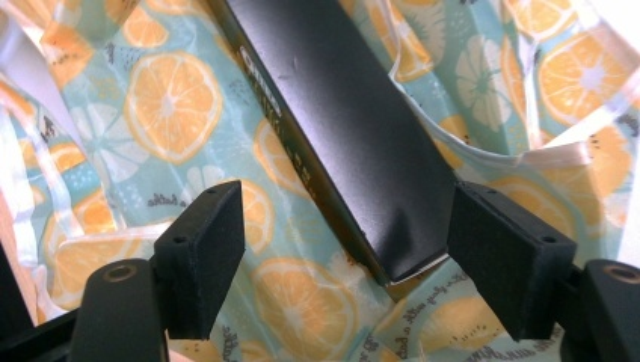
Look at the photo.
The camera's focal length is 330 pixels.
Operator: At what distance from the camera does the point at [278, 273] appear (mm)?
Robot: Around 133 millimeters.
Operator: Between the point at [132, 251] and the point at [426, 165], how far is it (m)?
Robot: Around 0.115 meters.
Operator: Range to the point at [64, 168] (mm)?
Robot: Around 165 millimeters.
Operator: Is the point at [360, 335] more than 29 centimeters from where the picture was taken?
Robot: No.
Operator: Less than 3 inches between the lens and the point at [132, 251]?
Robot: No.
